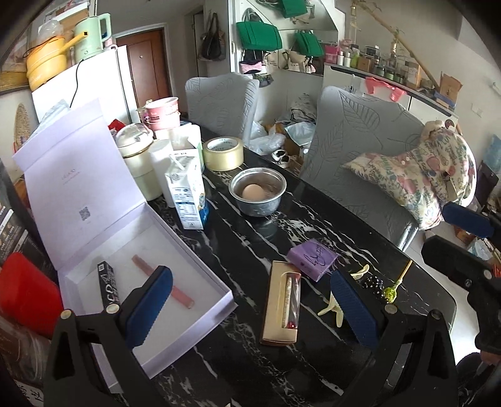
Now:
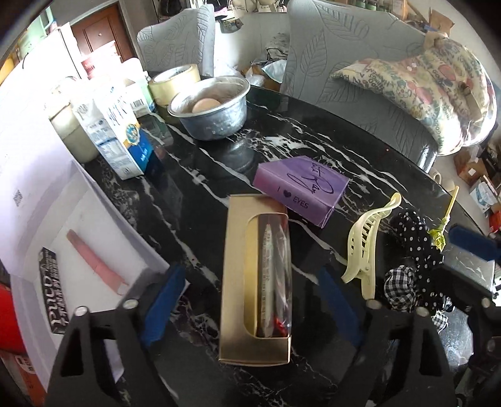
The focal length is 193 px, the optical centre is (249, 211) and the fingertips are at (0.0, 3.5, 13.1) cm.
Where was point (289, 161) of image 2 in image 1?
[305, 244]
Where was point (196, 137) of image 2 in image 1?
[244, 212]
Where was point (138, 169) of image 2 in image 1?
[201, 226]
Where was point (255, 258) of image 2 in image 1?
[283, 293]
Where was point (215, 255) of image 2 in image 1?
[255, 291]
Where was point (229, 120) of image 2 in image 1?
[270, 207]
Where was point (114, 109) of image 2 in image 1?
[195, 182]
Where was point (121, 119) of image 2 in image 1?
[198, 189]
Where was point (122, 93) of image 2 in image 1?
[199, 170]
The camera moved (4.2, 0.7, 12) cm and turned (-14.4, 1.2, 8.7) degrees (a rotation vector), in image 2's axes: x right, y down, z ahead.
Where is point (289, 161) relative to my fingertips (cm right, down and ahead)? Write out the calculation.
Match in image 1: (305, 244)
Lens distortion: too large to triangulate
Estimated depth ~ 13.6 cm
Right of the camera ~ 2.9 cm
Down from the camera ~ -3.7 cm
Offset = (right, down, depth) - fingertips = (2.9, -3.7, 13.6) - (0.0, 3.5, 13.1) = (2.9, -7.2, 0.5) cm
If I closed now, would that point be between the fingertips? no
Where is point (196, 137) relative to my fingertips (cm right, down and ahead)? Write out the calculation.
Match in image 1: (244, 212)
Lens distortion: too large to triangulate
Estimated depth ~ 21.4 cm
Right of the camera ~ -6.5 cm
Down from the camera ~ -9.0 cm
Offset = (right, down, depth) - fingertips = (-6.5, -9.0, 21.4) - (0.0, 3.5, 13.1) = (-6.5, -12.5, 8.3) cm
If I closed now, would that point be between the fingertips? no
